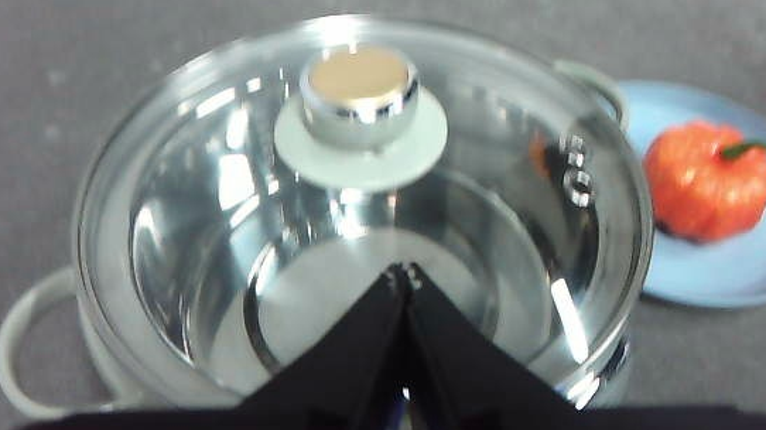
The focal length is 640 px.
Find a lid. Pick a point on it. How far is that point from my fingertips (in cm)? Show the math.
Where the fingertips would meet: pixel (402, 284), depth ≈ 13.3 cm
Lid: pixel (228, 246), depth ≈ 34.6 cm
Ahead = object depth - fingertip depth = 34.6 - 13.3 = 21.3 cm
Right of the fingertips ≈ -9.4 cm
Down from the fingertips ≈ 2.3 cm
Distance = sqrt(ahead^2 + right^2 + down^2) = sqrt(21.3^2 + (-9.4)^2 + 2.3^2) = 23.4 cm
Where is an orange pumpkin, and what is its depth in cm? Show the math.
Location: (711, 178)
Edge pixels: (698, 120), (724, 236)
Size in the image = sqrt((724 - 698)^2 + (236 - 120)^2) = 119 px
Physical size ≈ 7.8 cm
Depth = focal length * physical size / size in the image = 640 * 7.8 / 119 = 41.9 cm
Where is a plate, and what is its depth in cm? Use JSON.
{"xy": [755, 268], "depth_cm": 40.5}
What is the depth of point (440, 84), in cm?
35.1
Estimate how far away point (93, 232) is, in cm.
26.5
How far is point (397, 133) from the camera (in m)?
0.243
